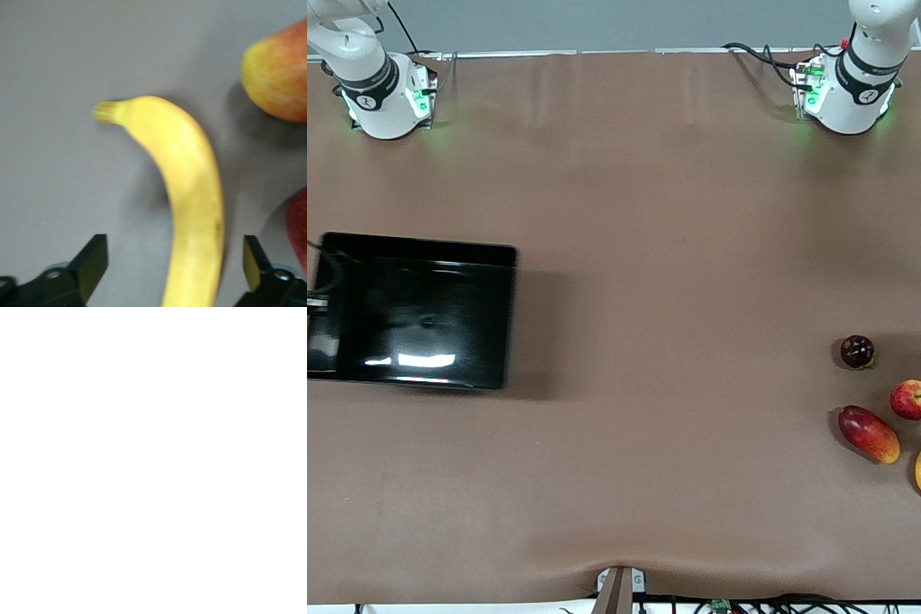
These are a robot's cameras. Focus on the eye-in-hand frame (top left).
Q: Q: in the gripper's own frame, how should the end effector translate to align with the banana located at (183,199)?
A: Right by 0.5 cm, then up by 3.4 cm.
